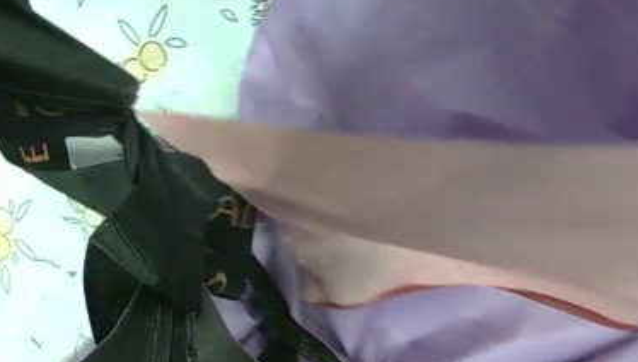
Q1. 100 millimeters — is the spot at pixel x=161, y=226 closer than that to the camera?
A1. no

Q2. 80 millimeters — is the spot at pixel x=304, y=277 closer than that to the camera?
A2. no

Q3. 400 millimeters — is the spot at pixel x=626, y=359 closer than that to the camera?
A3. yes

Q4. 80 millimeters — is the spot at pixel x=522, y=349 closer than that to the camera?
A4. no

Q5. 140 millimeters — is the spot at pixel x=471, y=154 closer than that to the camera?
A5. no

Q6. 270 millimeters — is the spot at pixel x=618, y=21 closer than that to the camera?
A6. yes

